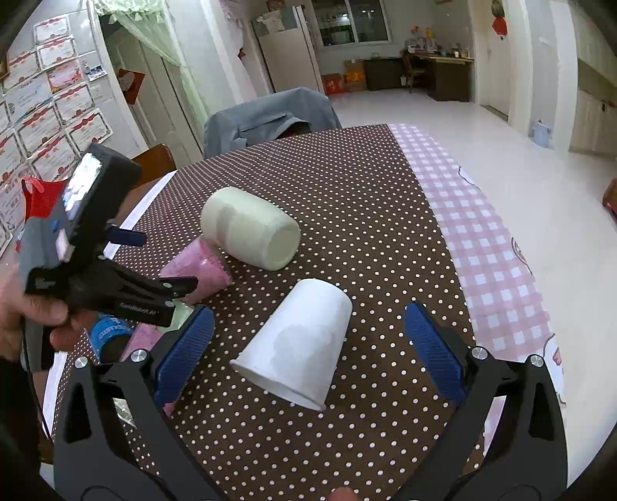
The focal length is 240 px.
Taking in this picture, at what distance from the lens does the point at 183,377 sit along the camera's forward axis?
0.07 meters

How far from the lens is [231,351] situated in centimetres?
19.7

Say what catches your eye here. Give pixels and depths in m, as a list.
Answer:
- pink checked cloth strip (482, 239): 0.211 m
- pink cup (201, 270): 0.209 m
- white paper cup (301, 347): 0.131 m

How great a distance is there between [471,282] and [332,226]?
16.9 cm

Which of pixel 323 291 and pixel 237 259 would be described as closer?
pixel 323 291

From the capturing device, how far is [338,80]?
3.57 metres

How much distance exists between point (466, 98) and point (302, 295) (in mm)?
3958

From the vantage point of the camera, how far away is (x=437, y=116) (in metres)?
2.22

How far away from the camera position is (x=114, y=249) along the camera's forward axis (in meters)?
0.40

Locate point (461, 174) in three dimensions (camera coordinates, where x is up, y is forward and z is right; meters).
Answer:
(0.101, 0.298, 0.233)

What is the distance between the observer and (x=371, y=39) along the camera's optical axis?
3133 mm

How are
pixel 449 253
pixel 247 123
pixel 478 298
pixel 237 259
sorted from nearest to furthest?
pixel 478 298 < pixel 449 253 < pixel 237 259 < pixel 247 123

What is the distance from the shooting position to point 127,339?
18.0 centimetres

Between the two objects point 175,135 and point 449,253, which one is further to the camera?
point 175,135

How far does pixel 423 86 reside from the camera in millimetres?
3108

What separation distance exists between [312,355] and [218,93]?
7.443 feet

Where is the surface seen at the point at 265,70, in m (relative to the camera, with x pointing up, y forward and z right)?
(2.434, 2.748, -0.614)

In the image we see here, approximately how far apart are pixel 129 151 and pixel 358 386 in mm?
1560
